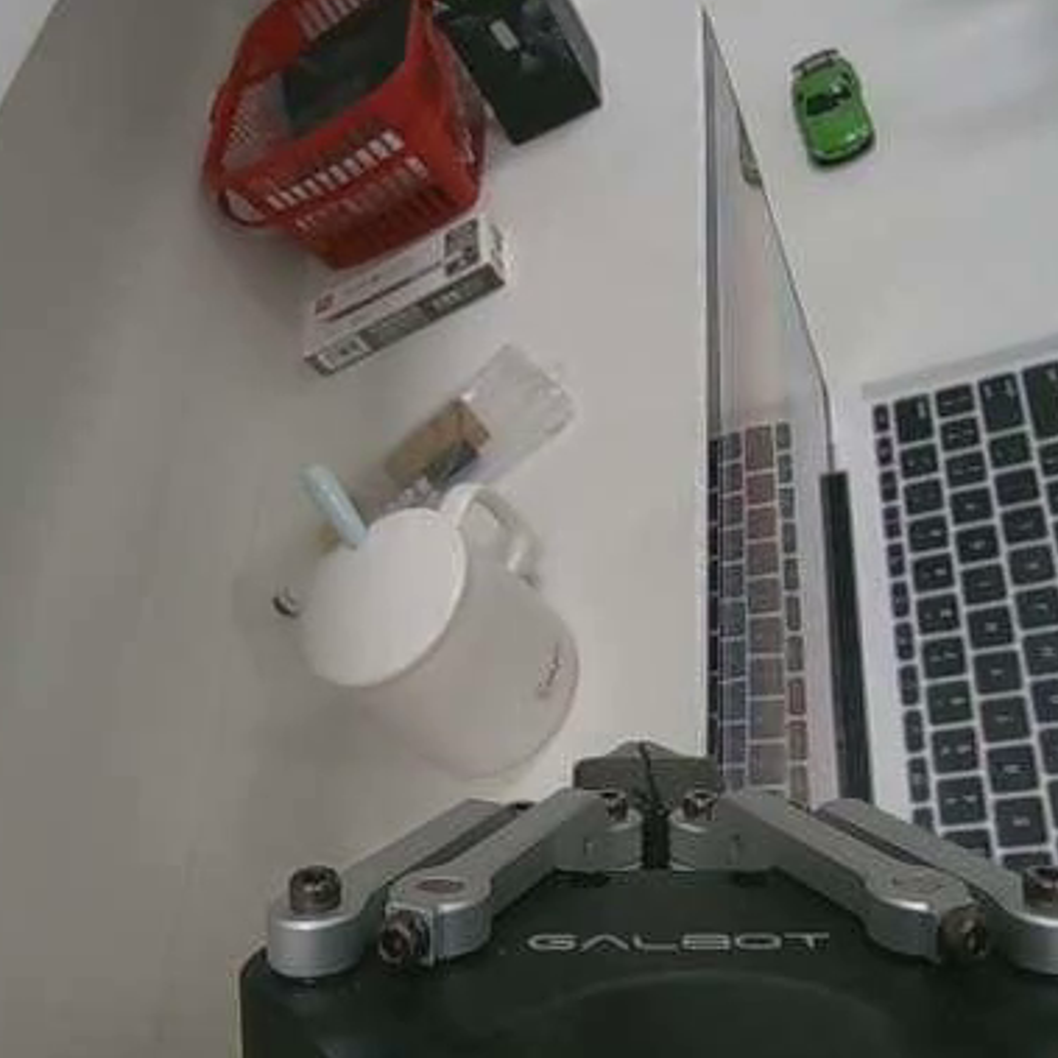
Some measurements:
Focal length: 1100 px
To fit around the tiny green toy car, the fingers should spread 38 mm.
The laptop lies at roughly 391 mm from the camera.
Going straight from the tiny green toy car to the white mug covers 400 mm.
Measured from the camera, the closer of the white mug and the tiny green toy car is the white mug.
